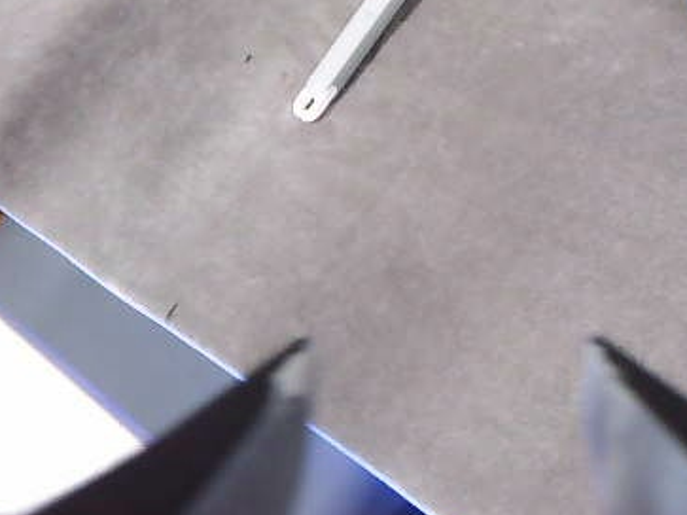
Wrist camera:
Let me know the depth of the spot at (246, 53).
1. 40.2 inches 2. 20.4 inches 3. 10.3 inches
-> 2
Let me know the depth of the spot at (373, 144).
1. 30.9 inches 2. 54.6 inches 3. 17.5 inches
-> 3
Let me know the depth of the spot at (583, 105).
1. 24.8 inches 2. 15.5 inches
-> 2
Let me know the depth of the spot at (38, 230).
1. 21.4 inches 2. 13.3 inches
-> 1
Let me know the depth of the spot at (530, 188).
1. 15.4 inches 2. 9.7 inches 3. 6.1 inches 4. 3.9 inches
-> 1
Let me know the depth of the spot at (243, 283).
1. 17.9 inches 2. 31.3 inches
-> 1
